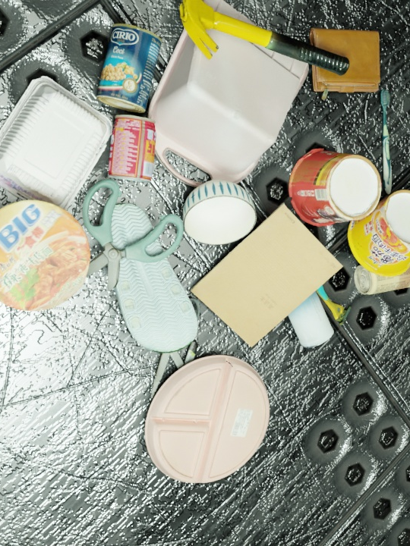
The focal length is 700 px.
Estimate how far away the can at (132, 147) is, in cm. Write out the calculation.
Endpoints: (131, 115), (131, 180)
Actual span ≈ 9.8 cm
Span in the image = 180 − 115 = 65 px
Depth = focal length × actual span / span in the image = 700 × 9.8 / 65 = 105.5 cm
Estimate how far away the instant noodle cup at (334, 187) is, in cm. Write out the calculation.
Endpoints: (288, 187), (382, 187)
Actual span ≈ 16.1 cm
Span in the image = 382 − 288 = 94 px
Depth = focal length × actual span / span in the image = 700 × 16.1 / 94 = 119.9 cm
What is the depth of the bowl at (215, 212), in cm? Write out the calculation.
Endpoints: (183, 212), (256, 212)
Actual span ≈ 11.8 cm
Span in the image = 256 − 183 = 73 px
Depth = focal length × actual span / span in the image = 700 × 11.8 / 73 = 113.2 cm
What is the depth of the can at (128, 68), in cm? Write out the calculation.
Endpoints: (137, 27), (118, 108)
Actual span ≈ 12.5 cm
Span in the image = √((137 − 118)² + (108 − 27)²) = 83 px
Depth = focal length × actual span / span in the image = 700 × 12.5 / 83 = 105.4 cm
